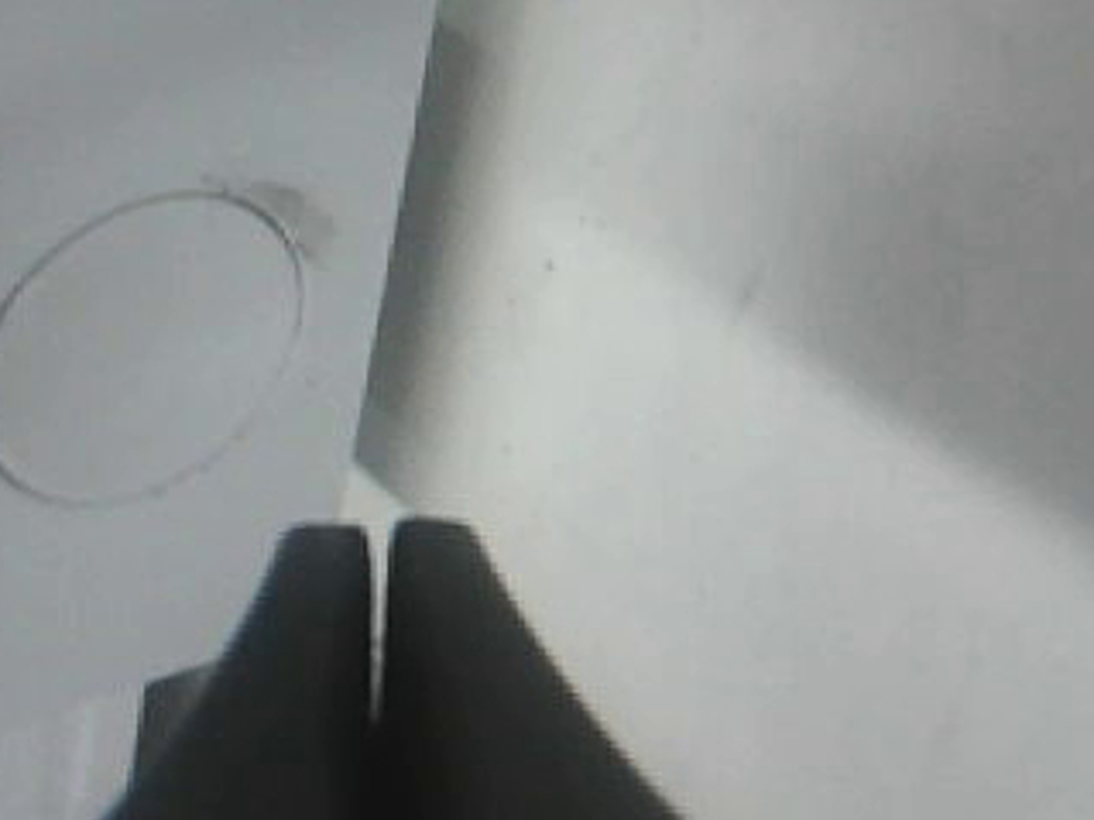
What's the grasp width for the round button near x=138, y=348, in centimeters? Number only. 3.5
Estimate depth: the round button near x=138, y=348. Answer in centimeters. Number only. 16.3
